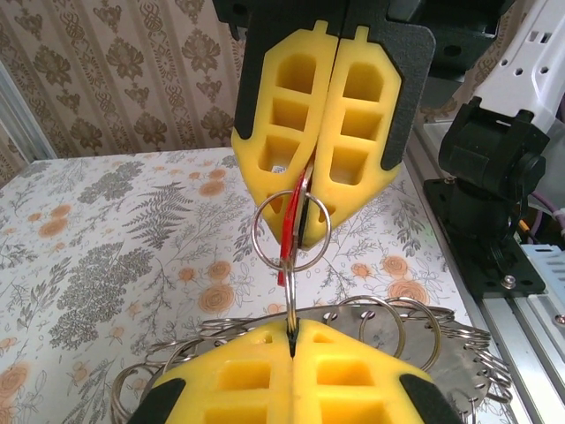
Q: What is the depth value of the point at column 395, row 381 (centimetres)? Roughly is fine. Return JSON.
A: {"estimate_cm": 6}
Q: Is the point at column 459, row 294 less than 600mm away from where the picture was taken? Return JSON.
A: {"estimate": true}
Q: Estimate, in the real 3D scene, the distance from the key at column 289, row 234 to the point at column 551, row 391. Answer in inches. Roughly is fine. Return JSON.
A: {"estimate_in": 12}
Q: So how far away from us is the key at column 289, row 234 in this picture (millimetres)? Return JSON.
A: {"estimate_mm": 99}
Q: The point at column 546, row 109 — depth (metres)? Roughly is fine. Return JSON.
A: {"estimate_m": 0.29}
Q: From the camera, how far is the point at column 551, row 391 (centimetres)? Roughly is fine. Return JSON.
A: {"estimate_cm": 27}
